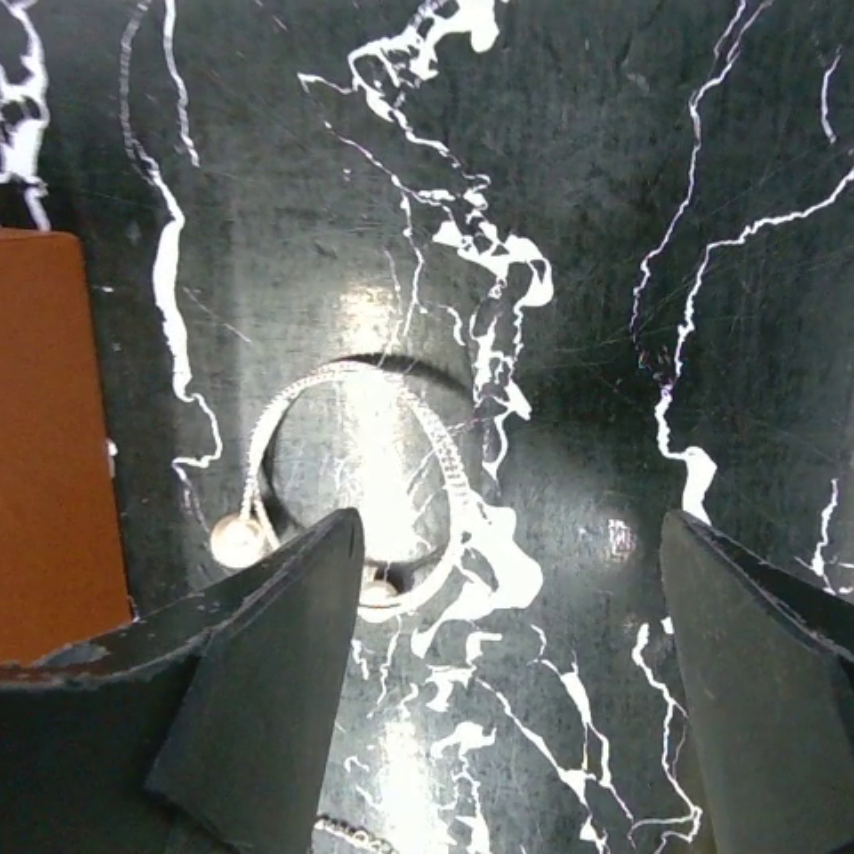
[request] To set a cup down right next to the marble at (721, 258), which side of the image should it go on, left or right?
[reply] Right.
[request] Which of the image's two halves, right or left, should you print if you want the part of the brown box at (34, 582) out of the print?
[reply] Right.
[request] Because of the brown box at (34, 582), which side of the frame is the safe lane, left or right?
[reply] Right.
